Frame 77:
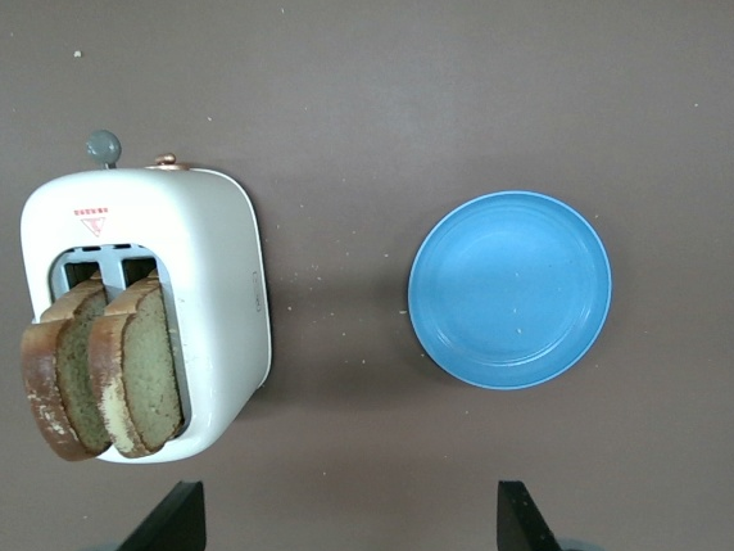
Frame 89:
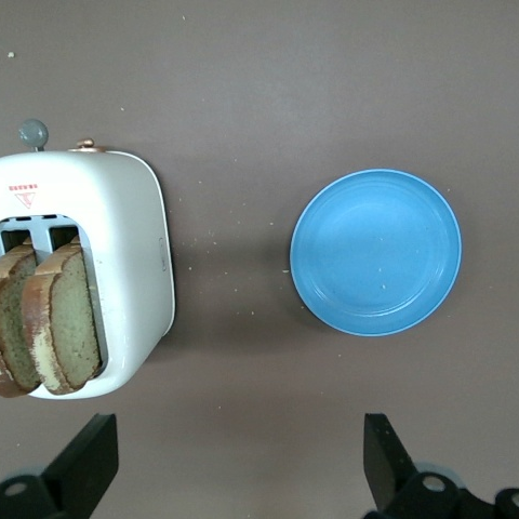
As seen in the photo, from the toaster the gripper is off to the right.
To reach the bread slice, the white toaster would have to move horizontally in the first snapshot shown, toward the left.
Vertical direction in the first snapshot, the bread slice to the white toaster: up.
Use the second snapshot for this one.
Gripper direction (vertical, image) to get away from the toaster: down.
